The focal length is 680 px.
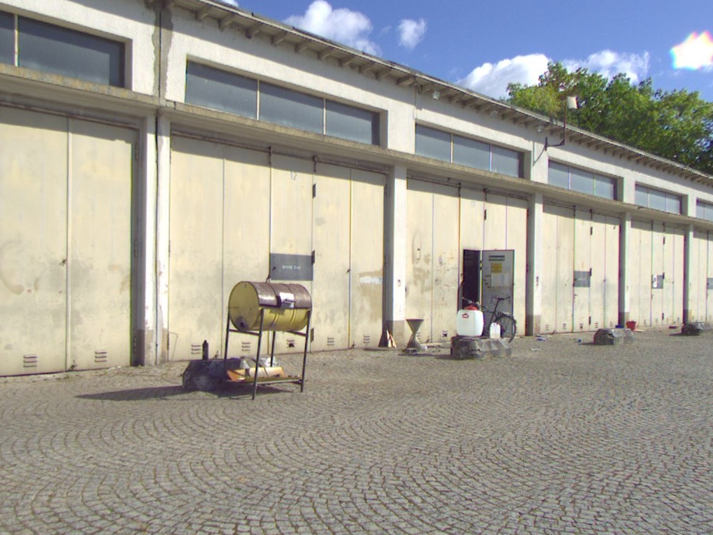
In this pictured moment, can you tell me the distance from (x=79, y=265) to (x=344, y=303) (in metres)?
5.66

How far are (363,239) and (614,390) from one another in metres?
5.83

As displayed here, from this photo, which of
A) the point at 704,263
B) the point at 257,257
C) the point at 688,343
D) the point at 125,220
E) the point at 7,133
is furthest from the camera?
the point at 704,263

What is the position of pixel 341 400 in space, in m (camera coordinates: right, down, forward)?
(-0.18, 1.50, 7.92)

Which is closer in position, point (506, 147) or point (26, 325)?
point (26, 325)

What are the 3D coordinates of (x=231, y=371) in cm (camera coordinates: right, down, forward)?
(-153, 122, 811)

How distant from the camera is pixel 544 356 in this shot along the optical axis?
13.5 metres

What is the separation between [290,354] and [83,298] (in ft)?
13.3

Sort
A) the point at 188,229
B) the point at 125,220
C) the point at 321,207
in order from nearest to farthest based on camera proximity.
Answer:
the point at 125,220 < the point at 188,229 < the point at 321,207

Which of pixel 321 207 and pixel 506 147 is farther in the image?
pixel 506 147

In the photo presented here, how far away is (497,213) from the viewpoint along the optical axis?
1778 centimetres

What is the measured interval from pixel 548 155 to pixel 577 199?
7.25ft

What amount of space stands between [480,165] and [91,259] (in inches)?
421

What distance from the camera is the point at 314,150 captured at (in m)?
13.0

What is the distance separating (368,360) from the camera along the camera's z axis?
1194 cm

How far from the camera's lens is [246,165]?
38.3 ft

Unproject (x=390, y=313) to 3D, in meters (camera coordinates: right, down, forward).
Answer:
(0.68, 0.95, 14.53)

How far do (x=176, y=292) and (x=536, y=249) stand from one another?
1145 cm

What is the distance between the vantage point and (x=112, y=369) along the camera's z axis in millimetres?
9569

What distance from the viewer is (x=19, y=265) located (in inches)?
341

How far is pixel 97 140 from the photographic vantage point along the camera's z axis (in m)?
9.55

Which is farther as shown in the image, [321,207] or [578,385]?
[321,207]

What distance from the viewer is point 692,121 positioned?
40370 millimetres
